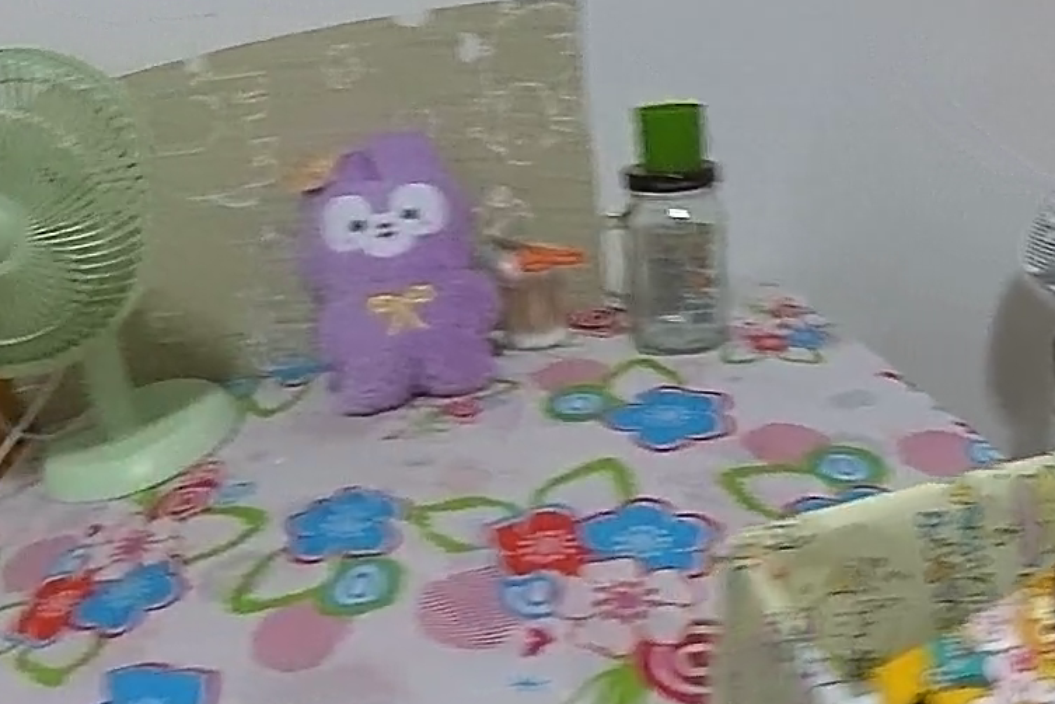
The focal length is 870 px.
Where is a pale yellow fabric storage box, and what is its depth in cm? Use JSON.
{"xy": [846, 588], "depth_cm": 28.8}
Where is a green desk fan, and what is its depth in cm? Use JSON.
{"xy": [6, 183], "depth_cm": 39.7}
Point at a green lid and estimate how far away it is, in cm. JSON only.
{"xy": [667, 125], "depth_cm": 57.9}
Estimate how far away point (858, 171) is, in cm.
76.4
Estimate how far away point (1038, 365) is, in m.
0.922
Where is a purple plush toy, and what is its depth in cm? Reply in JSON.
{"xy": [387, 251], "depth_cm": 59.6}
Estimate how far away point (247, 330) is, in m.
0.702
